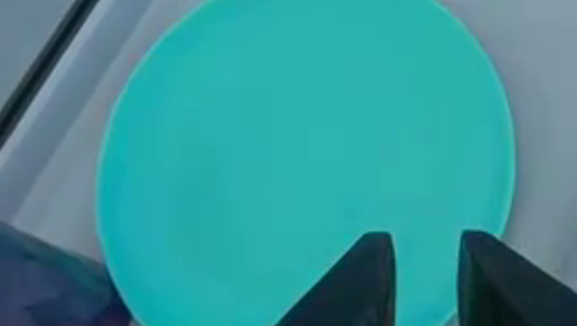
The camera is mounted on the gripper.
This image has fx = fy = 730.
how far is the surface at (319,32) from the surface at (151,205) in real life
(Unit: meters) 0.149 m
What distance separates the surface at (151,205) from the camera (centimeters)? 45.6 cm
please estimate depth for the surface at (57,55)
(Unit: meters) 0.507 m
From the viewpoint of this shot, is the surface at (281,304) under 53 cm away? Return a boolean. True
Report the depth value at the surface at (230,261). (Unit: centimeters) 43.8 cm
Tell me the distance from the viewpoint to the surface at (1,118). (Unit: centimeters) 50.4 cm
